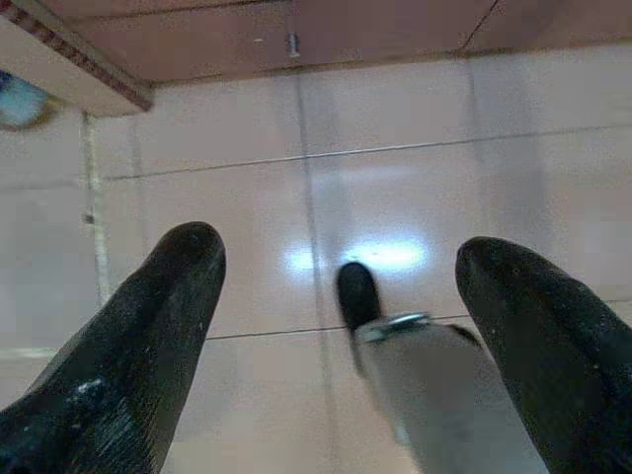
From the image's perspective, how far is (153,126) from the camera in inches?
26.65

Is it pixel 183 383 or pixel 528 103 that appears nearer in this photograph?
pixel 183 383

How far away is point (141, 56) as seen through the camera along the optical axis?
572 mm

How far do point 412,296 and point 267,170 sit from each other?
1.057ft

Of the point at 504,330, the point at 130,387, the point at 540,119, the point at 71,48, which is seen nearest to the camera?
the point at 130,387

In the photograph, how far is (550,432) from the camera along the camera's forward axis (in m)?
0.069

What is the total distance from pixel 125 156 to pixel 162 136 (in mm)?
69

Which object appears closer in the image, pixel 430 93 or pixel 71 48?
pixel 71 48

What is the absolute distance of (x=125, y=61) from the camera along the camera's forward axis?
57.1cm

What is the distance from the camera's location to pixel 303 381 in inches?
26.26

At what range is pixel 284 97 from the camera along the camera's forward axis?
675mm

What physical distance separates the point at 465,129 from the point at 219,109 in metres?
0.412

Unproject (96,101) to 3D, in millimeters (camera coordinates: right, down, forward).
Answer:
(-352, -214, 632)

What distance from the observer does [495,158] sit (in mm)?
662

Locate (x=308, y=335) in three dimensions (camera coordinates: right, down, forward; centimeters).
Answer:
(-1.8, 16.4, 66.9)

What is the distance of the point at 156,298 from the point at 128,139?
2.274 ft

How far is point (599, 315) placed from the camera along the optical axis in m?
0.065

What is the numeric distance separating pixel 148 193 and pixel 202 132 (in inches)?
5.37

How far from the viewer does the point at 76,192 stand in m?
0.671

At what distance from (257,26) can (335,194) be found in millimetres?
276

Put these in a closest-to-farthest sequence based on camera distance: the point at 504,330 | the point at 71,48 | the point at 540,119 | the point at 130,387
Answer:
the point at 130,387, the point at 504,330, the point at 71,48, the point at 540,119

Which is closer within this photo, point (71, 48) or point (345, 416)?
point (71, 48)

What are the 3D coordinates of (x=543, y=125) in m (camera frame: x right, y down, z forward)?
(0.370, -0.183, 0.660)
